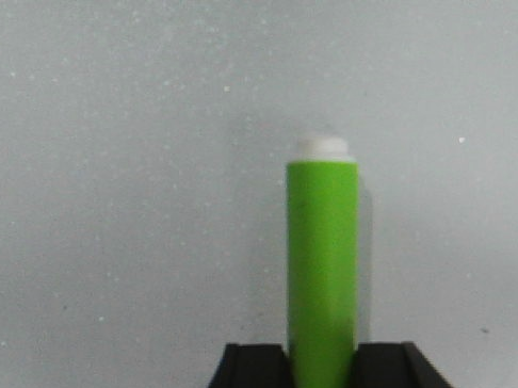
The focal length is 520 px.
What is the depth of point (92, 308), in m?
0.13
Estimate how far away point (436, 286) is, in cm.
12.5
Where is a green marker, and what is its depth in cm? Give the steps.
Pixel: (323, 173)
Edges: (289, 324), (354, 324)
Size in pixels = 354 - 289 = 65 px
True size: about 1.3 cm
Depth = focal length * true size / size in pixels = 520 * 1.3 / 65 = 10.4 cm
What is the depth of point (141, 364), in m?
0.13
